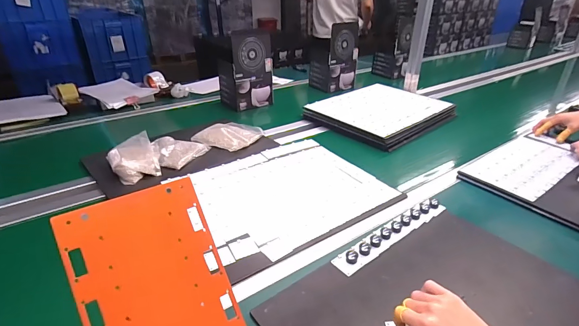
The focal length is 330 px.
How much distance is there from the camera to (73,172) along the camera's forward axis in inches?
45.77

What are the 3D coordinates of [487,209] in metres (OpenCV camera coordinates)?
(0.482, 0.114, 0.804)

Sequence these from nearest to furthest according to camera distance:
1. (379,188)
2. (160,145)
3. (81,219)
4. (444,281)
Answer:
(81,219) → (444,281) → (379,188) → (160,145)

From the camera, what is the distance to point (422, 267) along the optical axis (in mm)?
601

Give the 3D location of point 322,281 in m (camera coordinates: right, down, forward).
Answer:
(0.055, 0.201, 0.557)

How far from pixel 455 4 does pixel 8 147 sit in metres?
2.480

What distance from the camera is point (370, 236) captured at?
64.2 centimetres

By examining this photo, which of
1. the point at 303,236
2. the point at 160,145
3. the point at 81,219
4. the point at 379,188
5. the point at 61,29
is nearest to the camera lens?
the point at 81,219

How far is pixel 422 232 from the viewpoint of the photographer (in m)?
0.673

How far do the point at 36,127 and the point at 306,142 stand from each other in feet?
3.036

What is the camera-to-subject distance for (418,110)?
1179 millimetres

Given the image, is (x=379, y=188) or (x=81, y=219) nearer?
(x=81, y=219)

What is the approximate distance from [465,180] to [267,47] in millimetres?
826

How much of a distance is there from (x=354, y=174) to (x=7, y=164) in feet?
3.645

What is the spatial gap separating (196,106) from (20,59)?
1.444 meters

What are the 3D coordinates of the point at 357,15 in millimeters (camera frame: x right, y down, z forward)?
(509, -1101, 2467)

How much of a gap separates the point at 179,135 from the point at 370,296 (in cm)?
87.4

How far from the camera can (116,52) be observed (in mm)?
2233

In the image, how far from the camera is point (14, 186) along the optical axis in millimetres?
1096

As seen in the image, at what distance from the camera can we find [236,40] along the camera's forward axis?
1.180 m

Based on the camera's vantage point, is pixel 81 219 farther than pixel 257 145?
No

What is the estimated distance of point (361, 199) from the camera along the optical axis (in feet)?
2.542

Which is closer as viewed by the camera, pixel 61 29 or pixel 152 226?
pixel 152 226
